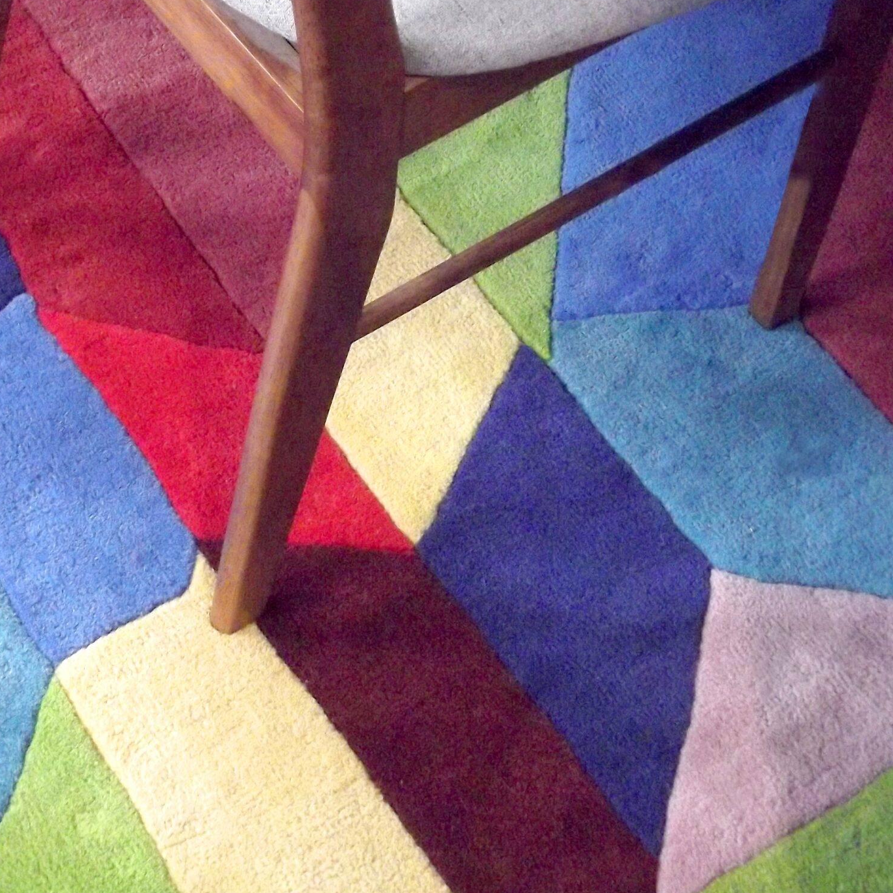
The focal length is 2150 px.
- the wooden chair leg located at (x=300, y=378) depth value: 4 feet
